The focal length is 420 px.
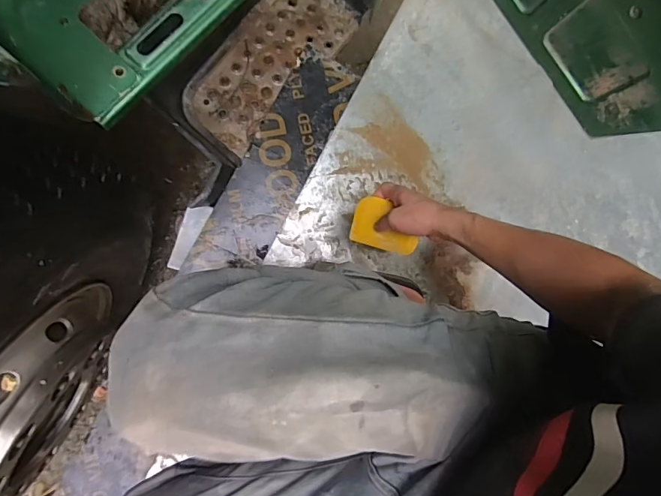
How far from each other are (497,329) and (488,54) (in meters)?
0.637

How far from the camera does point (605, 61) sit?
1.833ft

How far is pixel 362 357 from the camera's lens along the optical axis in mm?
327

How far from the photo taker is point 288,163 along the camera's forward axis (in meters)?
0.747

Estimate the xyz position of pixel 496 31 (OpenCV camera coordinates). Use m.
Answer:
(0.341, -0.444, 0.831)

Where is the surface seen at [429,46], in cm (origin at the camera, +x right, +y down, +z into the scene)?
(19.4, -39.1, 79.7)

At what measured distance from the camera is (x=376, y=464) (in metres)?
0.453

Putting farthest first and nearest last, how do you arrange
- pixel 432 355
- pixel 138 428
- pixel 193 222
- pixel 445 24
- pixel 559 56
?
pixel 445 24
pixel 193 222
pixel 559 56
pixel 432 355
pixel 138 428

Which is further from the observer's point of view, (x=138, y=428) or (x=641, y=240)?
(x=641, y=240)

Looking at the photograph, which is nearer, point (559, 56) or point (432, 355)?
point (432, 355)

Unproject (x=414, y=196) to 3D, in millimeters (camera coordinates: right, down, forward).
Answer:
(112, -67, 547)

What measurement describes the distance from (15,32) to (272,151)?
36.7 centimetres

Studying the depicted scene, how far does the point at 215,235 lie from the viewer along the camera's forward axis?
72.5 cm

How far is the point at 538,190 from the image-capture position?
83.4cm

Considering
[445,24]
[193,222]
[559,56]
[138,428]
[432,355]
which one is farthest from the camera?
[445,24]

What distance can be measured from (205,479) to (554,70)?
2.464 feet

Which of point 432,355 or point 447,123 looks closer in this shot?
point 432,355

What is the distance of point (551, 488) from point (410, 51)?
761 mm

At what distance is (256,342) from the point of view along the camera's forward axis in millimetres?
308

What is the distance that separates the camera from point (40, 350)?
80.6 centimetres

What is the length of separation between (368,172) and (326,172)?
7.8cm

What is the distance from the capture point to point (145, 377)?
0.967 feet

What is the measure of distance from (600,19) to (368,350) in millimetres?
536
